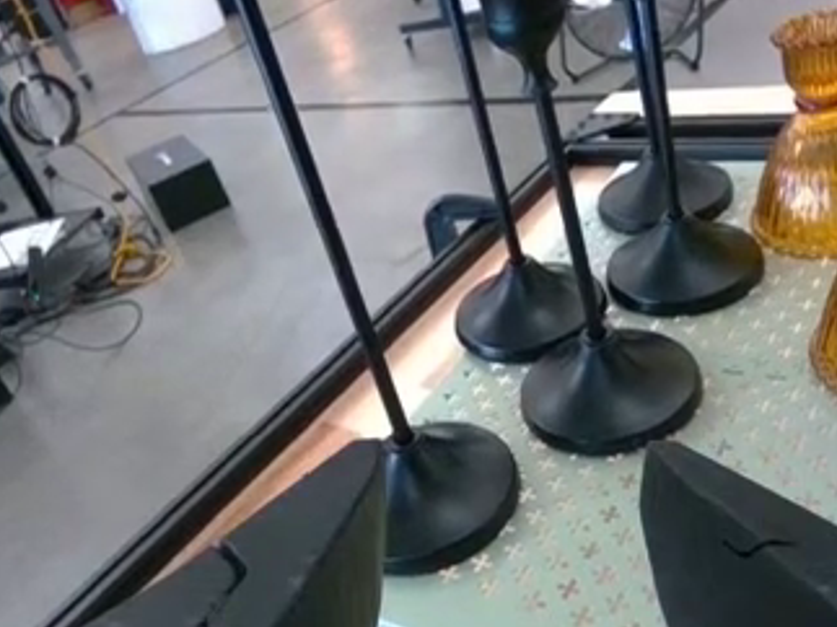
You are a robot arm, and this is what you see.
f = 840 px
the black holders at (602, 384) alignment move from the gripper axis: Right 4.8 centimeters, then down 6.8 centimeters
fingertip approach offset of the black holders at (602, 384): 18.3 centimeters
